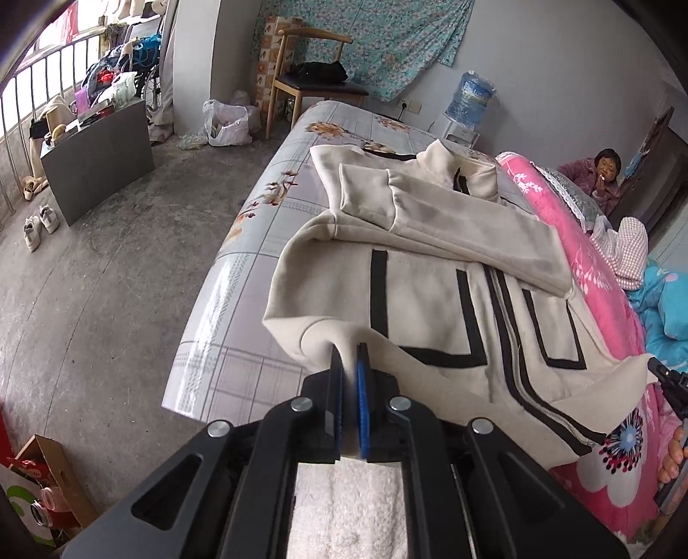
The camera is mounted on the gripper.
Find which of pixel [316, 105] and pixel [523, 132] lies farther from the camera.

Pixel [523, 132]

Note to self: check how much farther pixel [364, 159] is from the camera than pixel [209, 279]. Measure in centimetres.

Roughly 13.8 cm

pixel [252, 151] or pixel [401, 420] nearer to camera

Pixel [401, 420]

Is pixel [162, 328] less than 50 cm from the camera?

No

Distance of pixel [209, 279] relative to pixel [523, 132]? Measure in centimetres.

Roughly 241.6 cm

